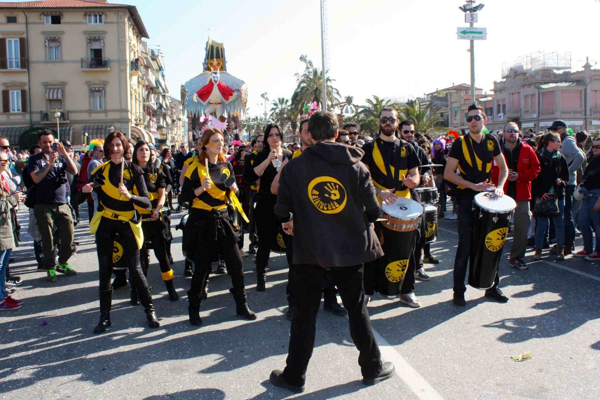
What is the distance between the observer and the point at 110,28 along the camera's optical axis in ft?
136

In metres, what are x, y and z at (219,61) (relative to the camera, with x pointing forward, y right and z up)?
(20.16, -3.29, 5.68)

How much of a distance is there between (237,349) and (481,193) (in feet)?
9.95

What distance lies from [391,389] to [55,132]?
1709 inches

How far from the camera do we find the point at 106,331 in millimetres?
4824

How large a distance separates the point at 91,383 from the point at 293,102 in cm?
3997

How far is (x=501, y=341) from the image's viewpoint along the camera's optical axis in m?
4.31

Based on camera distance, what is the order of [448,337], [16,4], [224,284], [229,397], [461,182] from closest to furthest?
[229,397]
[448,337]
[461,182]
[224,284]
[16,4]

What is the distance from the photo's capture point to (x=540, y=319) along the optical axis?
4.84 metres

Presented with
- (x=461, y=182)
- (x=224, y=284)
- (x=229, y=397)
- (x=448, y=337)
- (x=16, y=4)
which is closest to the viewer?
(x=229, y=397)

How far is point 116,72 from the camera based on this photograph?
41750mm

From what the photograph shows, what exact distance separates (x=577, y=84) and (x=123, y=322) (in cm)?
5755

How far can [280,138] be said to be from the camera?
5910 millimetres

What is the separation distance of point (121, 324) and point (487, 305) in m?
3.84

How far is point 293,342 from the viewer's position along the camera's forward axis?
11.5 feet

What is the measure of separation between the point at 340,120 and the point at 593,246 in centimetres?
2071

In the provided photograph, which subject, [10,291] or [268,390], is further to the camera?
[10,291]

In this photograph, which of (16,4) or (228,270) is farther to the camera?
(16,4)

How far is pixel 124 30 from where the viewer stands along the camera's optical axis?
136ft

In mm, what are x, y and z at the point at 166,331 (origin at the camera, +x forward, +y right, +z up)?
(4773, -1292, -1278)

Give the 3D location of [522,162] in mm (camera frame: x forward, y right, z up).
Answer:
(6898, 3116, 526)

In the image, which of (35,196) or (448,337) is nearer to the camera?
(448,337)

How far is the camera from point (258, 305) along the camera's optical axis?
552 cm
